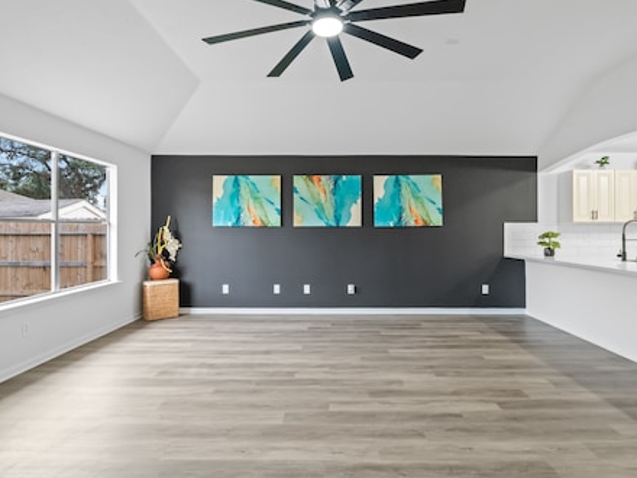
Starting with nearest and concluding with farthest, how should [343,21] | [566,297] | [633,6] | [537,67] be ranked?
[343,21] → [633,6] → [537,67] → [566,297]

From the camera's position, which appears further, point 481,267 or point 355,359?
point 481,267

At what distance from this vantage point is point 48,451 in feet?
7.97

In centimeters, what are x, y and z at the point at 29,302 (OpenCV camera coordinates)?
(-260, 56, 380)

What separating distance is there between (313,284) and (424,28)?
151 inches

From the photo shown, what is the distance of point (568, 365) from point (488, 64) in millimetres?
3096

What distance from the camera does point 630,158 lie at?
563 centimetres

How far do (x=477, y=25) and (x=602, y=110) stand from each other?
1997 millimetres

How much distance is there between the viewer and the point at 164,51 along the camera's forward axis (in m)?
3.91

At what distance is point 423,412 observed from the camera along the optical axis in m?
2.85

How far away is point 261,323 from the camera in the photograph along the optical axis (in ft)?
18.2

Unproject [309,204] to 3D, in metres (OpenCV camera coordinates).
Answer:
(-0.13, -0.52, 6.11)

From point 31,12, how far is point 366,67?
9.74 ft

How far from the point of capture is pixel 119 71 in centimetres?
387

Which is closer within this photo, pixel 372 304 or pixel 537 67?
pixel 537 67

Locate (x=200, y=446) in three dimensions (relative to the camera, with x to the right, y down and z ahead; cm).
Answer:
(-68, 121, 246)

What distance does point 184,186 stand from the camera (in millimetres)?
6201

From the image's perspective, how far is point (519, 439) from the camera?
2452mm

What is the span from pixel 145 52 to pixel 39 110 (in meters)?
1.16

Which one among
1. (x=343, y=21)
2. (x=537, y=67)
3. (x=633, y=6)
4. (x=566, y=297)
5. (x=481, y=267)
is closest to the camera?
(x=343, y=21)

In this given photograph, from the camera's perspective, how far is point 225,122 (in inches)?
216

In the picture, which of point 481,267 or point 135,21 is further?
point 481,267

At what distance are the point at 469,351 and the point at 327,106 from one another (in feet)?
10.9
